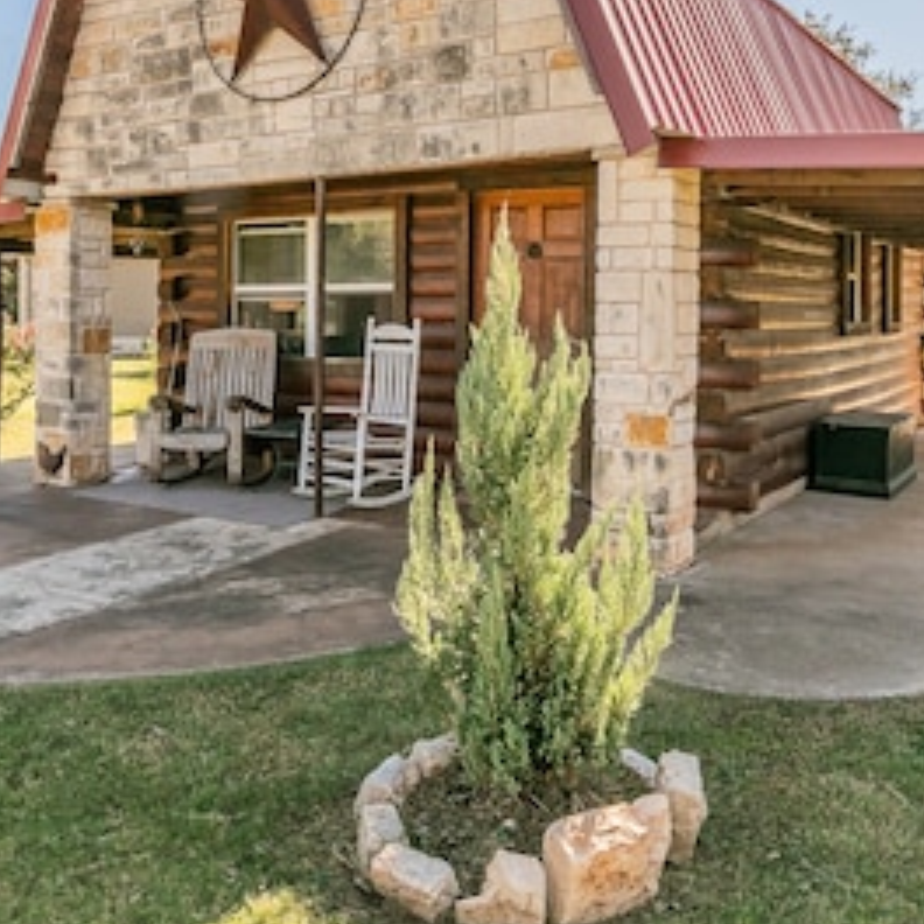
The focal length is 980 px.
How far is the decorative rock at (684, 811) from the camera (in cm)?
291.6
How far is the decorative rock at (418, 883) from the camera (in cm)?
266.2
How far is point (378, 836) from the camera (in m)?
2.84
